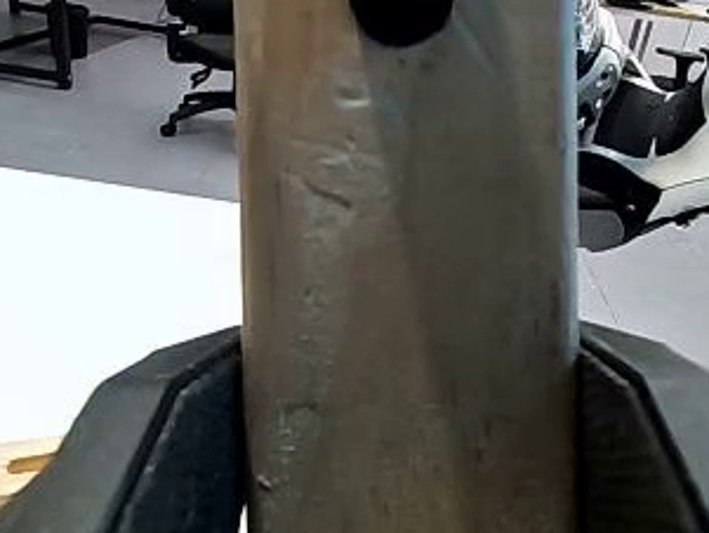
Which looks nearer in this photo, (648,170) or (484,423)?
(484,423)

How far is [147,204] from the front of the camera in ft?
2.237

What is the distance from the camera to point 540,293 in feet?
0.264

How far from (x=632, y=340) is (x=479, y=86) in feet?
0.114

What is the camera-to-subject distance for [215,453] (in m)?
0.080

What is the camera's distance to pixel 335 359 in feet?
0.269

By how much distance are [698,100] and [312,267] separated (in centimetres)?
31.0

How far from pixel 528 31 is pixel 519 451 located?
47mm

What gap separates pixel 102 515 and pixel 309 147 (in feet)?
0.144

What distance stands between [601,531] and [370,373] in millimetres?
31

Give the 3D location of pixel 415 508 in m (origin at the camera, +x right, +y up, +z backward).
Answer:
(0.007, -0.028, -0.081)

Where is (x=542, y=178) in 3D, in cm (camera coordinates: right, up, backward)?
(2.2, 1.0, -8.1)

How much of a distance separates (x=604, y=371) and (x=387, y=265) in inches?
1.06

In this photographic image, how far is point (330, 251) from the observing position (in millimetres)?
82

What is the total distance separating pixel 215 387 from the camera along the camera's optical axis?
0.265 ft

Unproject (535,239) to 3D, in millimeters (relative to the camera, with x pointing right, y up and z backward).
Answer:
(21, 3, -81)

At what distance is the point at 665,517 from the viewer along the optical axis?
0.201 ft

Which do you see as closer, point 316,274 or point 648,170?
point 316,274

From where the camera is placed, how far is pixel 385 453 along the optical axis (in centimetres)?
8.1

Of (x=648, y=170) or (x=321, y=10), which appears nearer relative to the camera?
(x=321, y=10)

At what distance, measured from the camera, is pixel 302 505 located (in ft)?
0.271
